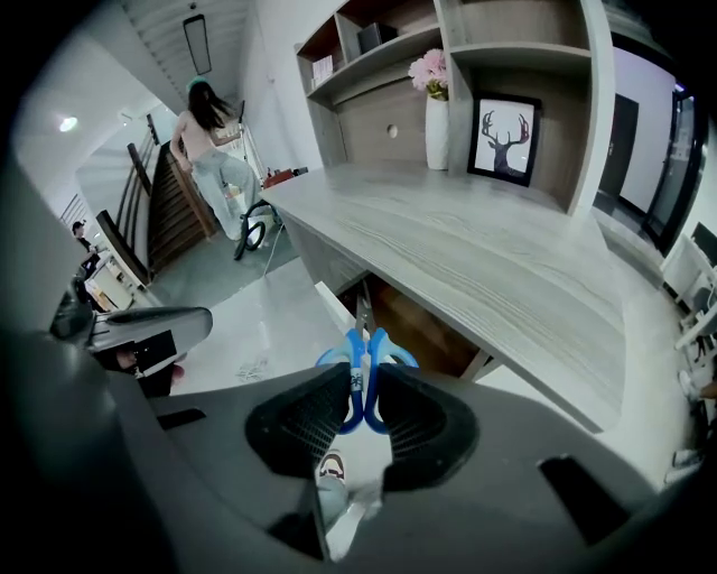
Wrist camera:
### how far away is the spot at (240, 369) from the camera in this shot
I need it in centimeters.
59.6

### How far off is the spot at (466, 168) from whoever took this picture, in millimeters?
337

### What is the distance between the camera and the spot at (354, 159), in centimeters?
69.2

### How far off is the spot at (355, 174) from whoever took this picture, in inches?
17.9

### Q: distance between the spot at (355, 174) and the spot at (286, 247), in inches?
34.6

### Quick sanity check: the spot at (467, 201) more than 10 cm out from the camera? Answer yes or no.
yes

